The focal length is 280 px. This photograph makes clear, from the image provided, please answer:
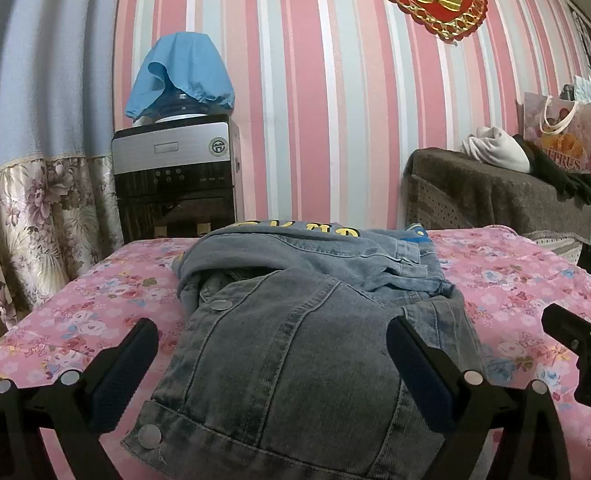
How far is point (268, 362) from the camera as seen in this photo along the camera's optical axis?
14.1 cm

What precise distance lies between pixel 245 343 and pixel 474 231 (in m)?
0.652

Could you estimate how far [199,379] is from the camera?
138 millimetres

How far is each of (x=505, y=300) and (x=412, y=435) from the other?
0.305m

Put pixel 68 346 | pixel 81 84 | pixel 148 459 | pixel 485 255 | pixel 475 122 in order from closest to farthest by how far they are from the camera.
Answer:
1. pixel 148 459
2. pixel 68 346
3. pixel 485 255
4. pixel 81 84
5. pixel 475 122

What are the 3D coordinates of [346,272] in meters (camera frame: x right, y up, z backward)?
(0.067, -0.043, -0.361)

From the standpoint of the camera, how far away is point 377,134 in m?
1.001

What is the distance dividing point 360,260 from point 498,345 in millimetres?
217

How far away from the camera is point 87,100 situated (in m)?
0.712

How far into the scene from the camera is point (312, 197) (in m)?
1.063

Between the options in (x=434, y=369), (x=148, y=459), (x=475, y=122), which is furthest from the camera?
(x=475, y=122)

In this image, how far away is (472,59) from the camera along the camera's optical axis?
0.902 metres

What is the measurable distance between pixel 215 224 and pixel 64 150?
50.8 cm

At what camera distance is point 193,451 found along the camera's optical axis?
110 mm

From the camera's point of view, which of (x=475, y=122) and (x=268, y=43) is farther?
(x=475, y=122)

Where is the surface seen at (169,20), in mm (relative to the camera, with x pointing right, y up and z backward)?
(-479, 898, -775)

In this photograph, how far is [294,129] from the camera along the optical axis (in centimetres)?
97.7

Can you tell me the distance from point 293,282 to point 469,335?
0.173 meters

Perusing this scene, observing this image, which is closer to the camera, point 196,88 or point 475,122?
point 196,88

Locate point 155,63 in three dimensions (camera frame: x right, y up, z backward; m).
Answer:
(-0.379, 0.500, -0.590)

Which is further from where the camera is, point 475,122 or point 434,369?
point 475,122

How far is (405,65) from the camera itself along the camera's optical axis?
91.3 cm

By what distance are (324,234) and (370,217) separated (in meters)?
0.744
